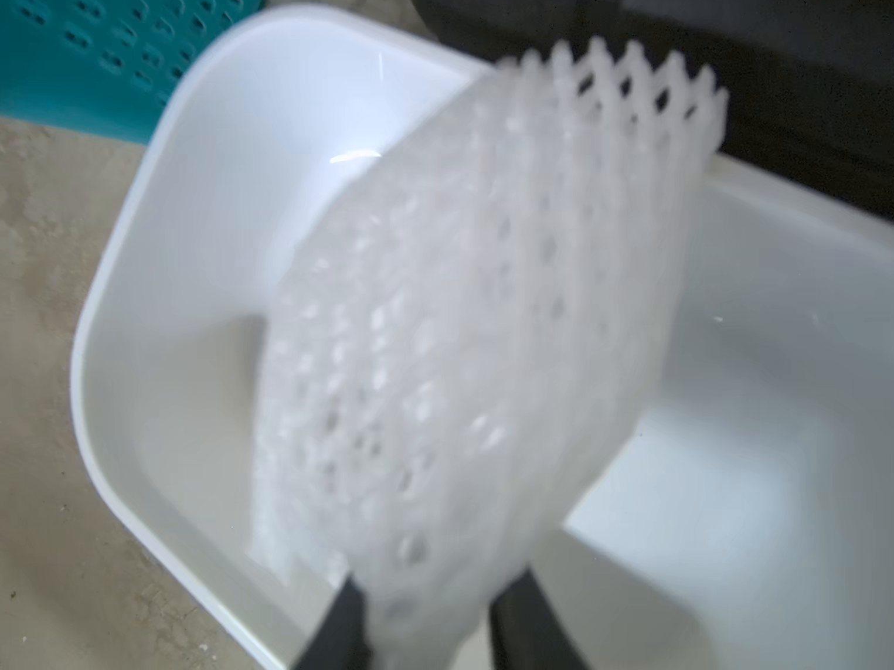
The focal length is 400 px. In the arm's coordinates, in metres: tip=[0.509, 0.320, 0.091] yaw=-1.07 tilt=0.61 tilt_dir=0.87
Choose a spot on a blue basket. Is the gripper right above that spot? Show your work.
Blue basket: pixel (55, 46)
Where the gripper would land: (482, 468)
Offset right in the image ≈ -0.125 m
Offset up in the image ≈ 0.134 m
Image right, in the arm's axes = (cos(yaw), sin(yaw)) = (cos(-1.07), sin(-1.07)) = (0.480, -0.877)
Image up, in the arm's axes = (-sin(yaw), cos(yaw)) = (0.877, 0.480)
Move = offset right × image right + offset up × image up = -0.125 × (0.480, -0.877) + 0.134 × (0.877, 0.480) = (0.058, 0.174) m
New position = tip + move = (0.509, 0.320) + (0.058, 0.174) = (0.567, 0.494) m
Distance to move = √(0.058² + 0.174²) = 0.183 m
Lined up (within 0.02 m)? 0.183 ≥ 0.02, so no
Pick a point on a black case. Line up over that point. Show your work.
Black case: pixel (857, 60)
Where the gripper would land: (482, 468)
Offset right in the image ≈ 0.091 m
Offset up in the image ≈ 0.100 m
Image right, in the arm's axes = (cos(yaw), sin(yaw)) = (cos(-1.07), sin(-1.07)) = (0.480, -0.877)
Image up, in the arm's axes = (-sin(yaw), cos(yaw)) = (0.877, 0.480)
Move = offset right × image right + offset up × image up = 0.091 × (0.480, -0.877) + 0.100 × (0.877, 0.480) = (0.131, -0.032) m
New position = tip + move = (0.509, 0.320) + (0.131, -0.032) = (0.640, 0.288) m
Distance to move = √(0.131² + (-0.032)²) = 0.135 m
Lined up before moving (within 0.02 m)? 0.135 ≥ 0.02, so no
